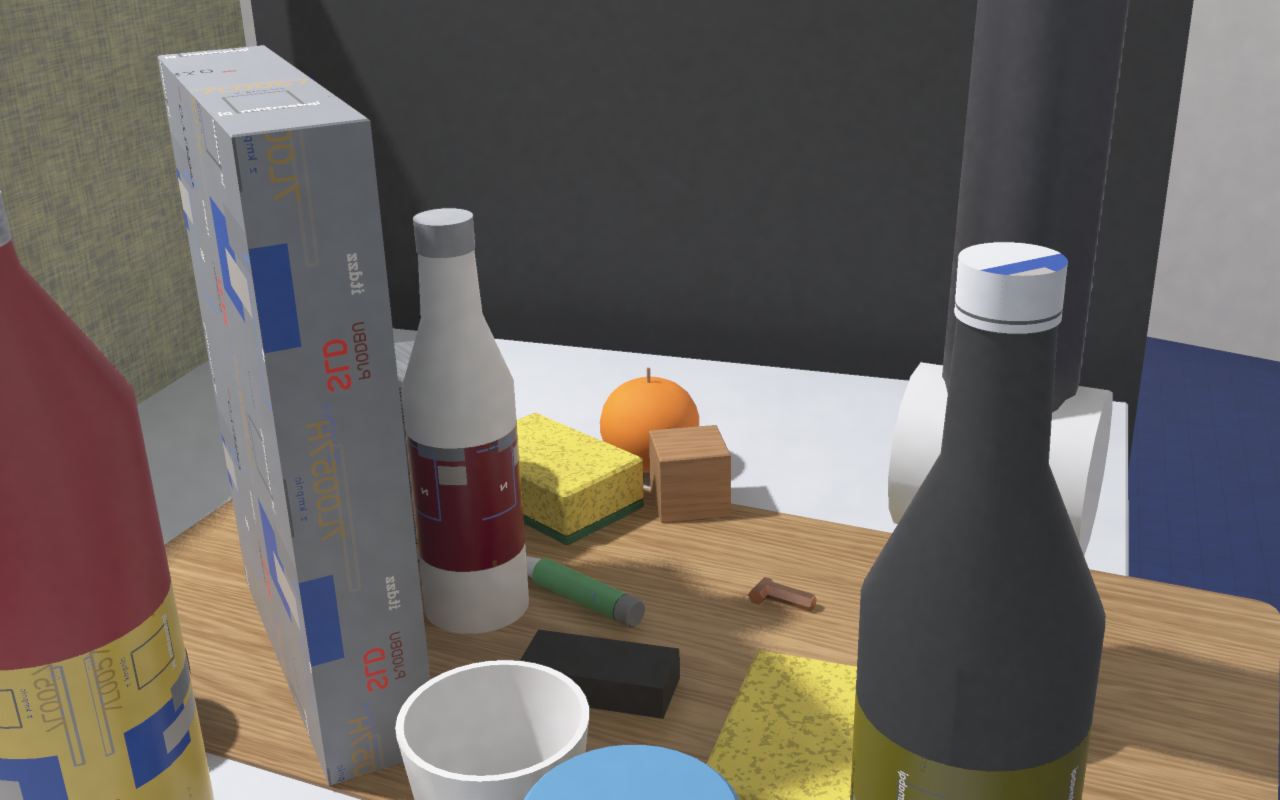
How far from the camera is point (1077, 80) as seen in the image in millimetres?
545

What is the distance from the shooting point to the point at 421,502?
72.6 cm

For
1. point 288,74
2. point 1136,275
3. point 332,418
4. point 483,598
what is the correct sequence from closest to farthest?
point 332,418 < point 288,74 < point 483,598 < point 1136,275

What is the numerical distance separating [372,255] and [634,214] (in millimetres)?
606

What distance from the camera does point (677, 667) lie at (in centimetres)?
69.9

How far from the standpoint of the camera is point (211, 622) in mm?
767

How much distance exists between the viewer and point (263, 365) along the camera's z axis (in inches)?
21.77

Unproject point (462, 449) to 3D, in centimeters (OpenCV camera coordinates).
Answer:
(-9.3, 2.6, 70.3)

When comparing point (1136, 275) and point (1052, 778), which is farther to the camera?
point (1136, 275)

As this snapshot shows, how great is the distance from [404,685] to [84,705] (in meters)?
0.178

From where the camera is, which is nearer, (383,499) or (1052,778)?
(1052,778)

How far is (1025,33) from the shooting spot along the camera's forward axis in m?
0.544

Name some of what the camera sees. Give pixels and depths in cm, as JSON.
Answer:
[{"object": "block", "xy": [611, 670], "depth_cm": 68.4}, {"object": "marker", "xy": [586, 591], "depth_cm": 76.2}]

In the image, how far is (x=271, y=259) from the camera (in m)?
0.532

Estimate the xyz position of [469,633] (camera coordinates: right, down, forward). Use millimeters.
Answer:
(-95, 130, 750)

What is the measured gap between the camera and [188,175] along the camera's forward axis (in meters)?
0.658

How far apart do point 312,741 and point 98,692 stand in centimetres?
19.1

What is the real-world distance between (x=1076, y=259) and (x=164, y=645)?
0.400m
